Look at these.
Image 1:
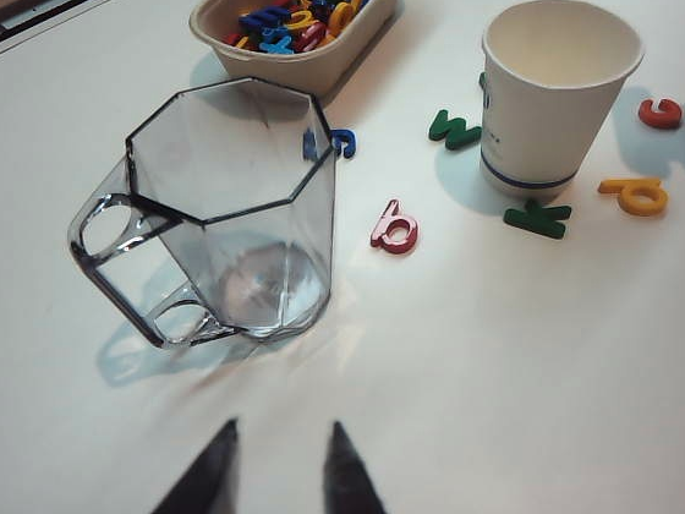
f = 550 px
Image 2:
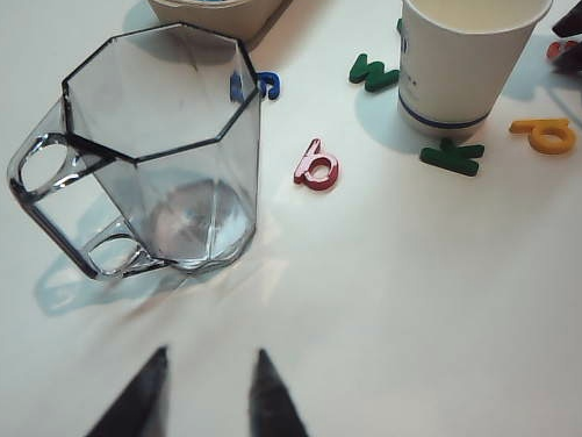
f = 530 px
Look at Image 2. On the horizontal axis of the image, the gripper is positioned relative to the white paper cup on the left.
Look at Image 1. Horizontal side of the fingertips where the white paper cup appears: right
